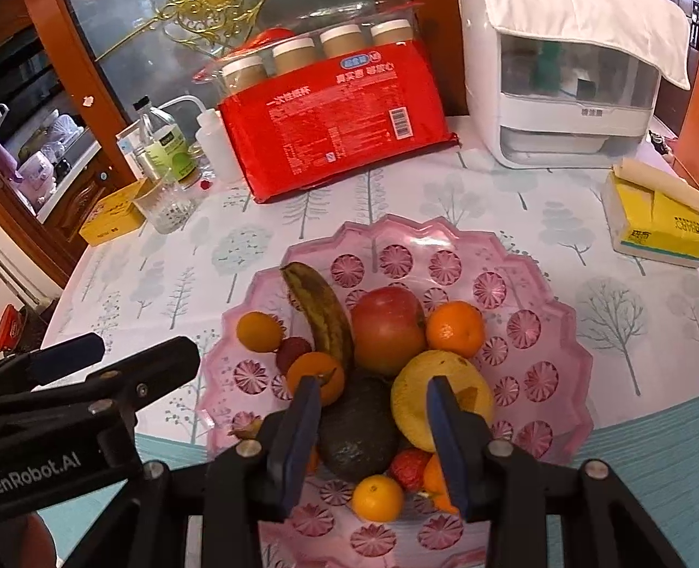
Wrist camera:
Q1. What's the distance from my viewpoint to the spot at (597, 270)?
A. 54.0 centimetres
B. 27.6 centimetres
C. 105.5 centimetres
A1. B

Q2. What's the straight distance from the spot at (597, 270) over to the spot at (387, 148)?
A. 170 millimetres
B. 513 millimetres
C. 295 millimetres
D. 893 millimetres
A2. C

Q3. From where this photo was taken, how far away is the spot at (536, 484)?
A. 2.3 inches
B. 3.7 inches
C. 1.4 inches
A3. A

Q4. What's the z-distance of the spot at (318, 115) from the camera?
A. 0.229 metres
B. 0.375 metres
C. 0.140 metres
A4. B

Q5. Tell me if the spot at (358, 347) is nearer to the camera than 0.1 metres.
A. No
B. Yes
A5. A

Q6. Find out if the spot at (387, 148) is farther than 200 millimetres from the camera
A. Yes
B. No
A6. A

